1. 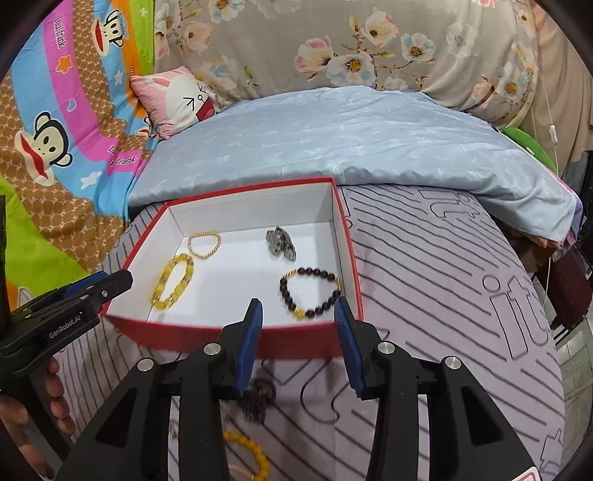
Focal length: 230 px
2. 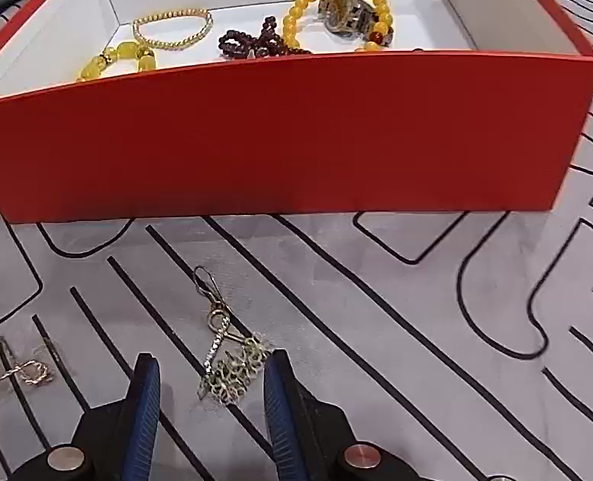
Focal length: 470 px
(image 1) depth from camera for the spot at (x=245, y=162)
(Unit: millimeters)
400
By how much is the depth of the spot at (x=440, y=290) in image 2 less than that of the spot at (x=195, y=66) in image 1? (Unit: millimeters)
619
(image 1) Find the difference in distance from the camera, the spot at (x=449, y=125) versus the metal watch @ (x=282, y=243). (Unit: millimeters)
288
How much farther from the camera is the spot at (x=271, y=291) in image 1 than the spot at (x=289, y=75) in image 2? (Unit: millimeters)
110
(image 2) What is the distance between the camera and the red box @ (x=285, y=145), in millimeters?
144
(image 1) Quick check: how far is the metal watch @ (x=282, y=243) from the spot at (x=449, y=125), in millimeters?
716
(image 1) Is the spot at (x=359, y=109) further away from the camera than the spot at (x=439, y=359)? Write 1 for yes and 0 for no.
1
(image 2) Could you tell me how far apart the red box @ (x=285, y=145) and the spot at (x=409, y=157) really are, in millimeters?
39
